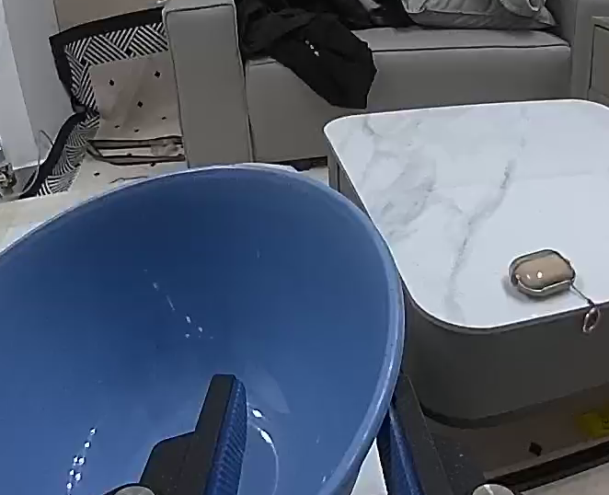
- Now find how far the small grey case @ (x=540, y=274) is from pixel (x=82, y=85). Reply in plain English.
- The distance of pixel (x=82, y=85) from the small grey case @ (x=540, y=274) is about 217.7 cm.
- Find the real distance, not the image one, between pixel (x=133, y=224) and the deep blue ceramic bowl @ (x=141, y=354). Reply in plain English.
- The vector from pixel (x=133, y=224) to the deep blue ceramic bowl @ (x=141, y=354) has a length of 5.1 cm.
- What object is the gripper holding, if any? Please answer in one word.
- Bowl
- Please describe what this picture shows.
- A gripper grasps the rim of a large blue bowl in a living room, beside a white marble-patterned table with a small case on it and in front of a grey sofa with dark clothing on it.
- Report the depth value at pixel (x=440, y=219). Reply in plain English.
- Along the camera's viewing axis, pixel (x=440, y=219) is 73.6 cm out.
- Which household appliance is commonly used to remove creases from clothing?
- A clothes iron
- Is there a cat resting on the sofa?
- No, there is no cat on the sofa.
